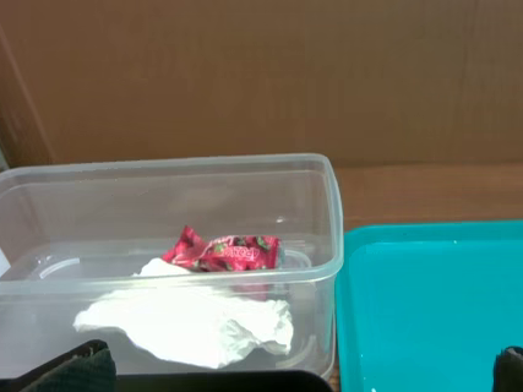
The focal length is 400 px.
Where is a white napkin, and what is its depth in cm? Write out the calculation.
Pixel: (200, 326)
Edge pixels: (90, 307), (290, 341)
Size in pixels = sqrt((290 - 90)^2 + (341 - 307)^2) = 203 px
True size: about 14.5 cm
Depth = focal length * true size / size in pixels = 400 * 14.5 / 203 = 28.6 cm
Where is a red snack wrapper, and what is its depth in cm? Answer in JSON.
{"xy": [233, 252], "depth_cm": 33.2}
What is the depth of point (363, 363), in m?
0.29
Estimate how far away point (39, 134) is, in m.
0.61
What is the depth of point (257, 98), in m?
0.57
